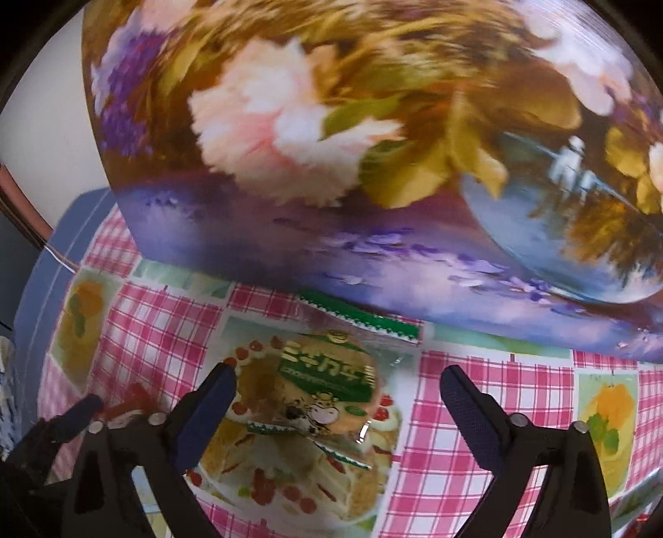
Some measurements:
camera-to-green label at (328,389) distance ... 0.105 m
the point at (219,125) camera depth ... 0.083 m
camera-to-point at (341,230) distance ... 0.110 m
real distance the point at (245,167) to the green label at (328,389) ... 0.104 m
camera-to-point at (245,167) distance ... 0.097 m
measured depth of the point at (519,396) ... 0.114 m
